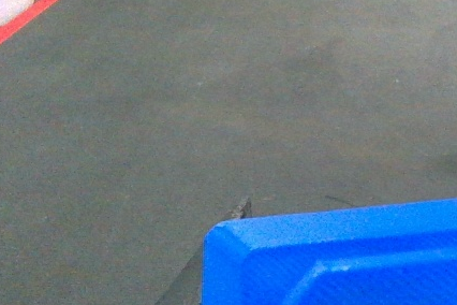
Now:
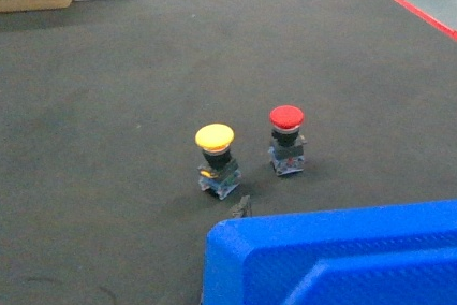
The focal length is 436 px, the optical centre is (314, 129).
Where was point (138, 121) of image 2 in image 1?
[395, 76]
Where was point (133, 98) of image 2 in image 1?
[385, 53]
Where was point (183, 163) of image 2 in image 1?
[447, 122]
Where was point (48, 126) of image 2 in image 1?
[314, 67]
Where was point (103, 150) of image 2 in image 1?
[368, 97]
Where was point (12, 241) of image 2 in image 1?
[307, 161]
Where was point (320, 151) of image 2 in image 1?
out of view
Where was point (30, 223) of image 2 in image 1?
[319, 150]
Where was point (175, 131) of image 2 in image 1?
[433, 91]
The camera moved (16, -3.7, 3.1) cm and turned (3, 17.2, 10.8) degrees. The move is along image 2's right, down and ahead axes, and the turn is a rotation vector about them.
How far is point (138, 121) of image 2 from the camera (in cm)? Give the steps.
In image 1: (395, 76)
Lens distortion: small
With the camera's turn undone = (395, 76) rotated by (-3, -17.2, -10.8) degrees = (255, 98)
Parallax in x = 255 - 138 = 117 px
Pixels from centre = 255 - 314 = -59 px
Depth = (focal length * move right - pixels from centre * move ahead) / parallax = (436 * 16 - (-59) * 3.1) / 117 = (6976 - (-182.9)) / 117 = 7158.9 / 117 = 61.2 cm
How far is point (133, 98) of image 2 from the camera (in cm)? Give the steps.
In image 1: (385, 53)
Lens distortion: small
With the camera's turn undone = (385, 53) rotated by (-3, -17.2, -10.8) degrees = (240, 77)
Parallax in x = 240 - 133 = 107 px
Pixels from centre = 240 - 314 = -74 px
Depth = (focal length * move right - pixels from centre * move ahead) / parallax = (436 * 16 - (-74) * 3.1) / 107 = (6976 - (-229.4)) / 107 = 7205.4 / 107 = 67.3 cm
